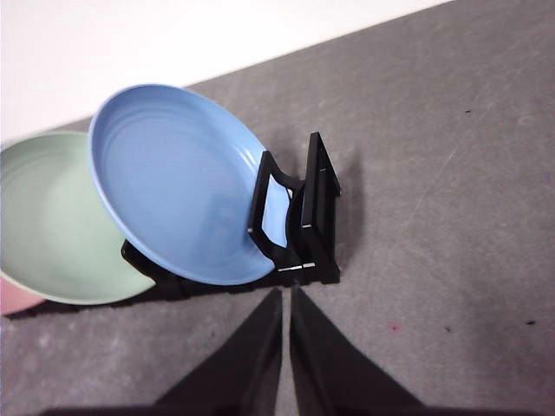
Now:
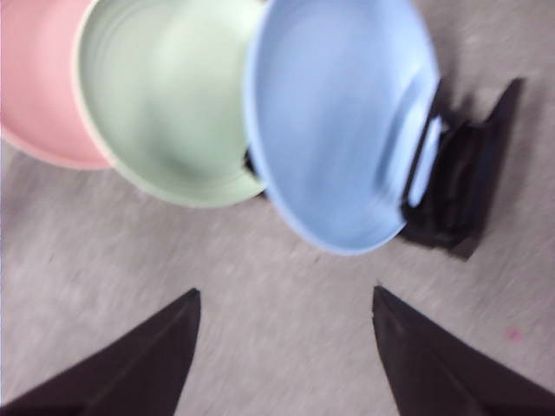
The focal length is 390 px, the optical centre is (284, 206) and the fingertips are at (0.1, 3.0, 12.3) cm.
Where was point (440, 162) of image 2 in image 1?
[290, 214]
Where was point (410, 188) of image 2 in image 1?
[260, 223]
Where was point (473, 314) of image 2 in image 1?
[357, 321]
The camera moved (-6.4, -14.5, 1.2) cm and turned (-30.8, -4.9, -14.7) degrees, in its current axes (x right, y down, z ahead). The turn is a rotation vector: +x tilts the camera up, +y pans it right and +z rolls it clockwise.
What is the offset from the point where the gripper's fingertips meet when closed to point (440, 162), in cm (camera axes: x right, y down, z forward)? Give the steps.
Match in image 1: (290, 214)
Lens distortion: small
With the camera's turn undone = (290, 214) rotated by (30.8, 4.9, 14.7) degrees = (355, -7)
Shift in y = -7 − 162 = -169 px
Pixels from centre = -7 − 206 = -213 px
Depth = (focal length × move down − pixels from centre × move ahead) / shift = (390 × (-14.5) − (-213) × 1.2) / (-169) = (-5655 − (-255.6)) / (-169) = -5399.4 / (-169) = 31.9 cm
Right of the camera = (x − centre x) × depth / focal length = (440 − 284) × 31.9 / 390 = 12.8 cm
Down from the camera = (y − centre y) × depth / focal length = (162 − 206) × 31.9 / 390 = -3.6 cm
From the fingertips = (right, down, depth) − fingertips = (12.8, -3.6, 31.9) − (0.1, 3.0, 12.3) = (12.7, -6.6, 19.6) cm
Between the fingers? no
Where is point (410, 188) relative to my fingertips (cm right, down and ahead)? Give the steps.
Match in image 1: (260, 223)
Lens distortion: small
With the camera's turn undone = (260, 223) rotated by (30.8, 4.9, 14.7) degrees = (319, -5)
Shift in y = -5 − 188 = -193 px
Pixels from centre = -5 − 206 = -211 px
Depth = (focal length × move down − pixels from centre × move ahead) / shift = (390 × (-14.5) − (-211) × 1.2) / (-193) = (-5655 − (-253.2)) / (-193) = -5401.8 / (-193) = 28.0 cm
Right of the camera = (x − centre x) × depth / focal length = (410 − 284) × 28.0 / 390 = 9.0 cm
Down from the camera = (y − centre y) × depth / focal length = (188 − 206) × 28.0 / 390 = -1.3 cm
From the fingertips = (right, down, depth) − fingertips = (9.0, -1.3, 28.0) − (0.1, 3.0, 12.3) = (8.9, -4.3, 15.7) cm
Between the fingers? no
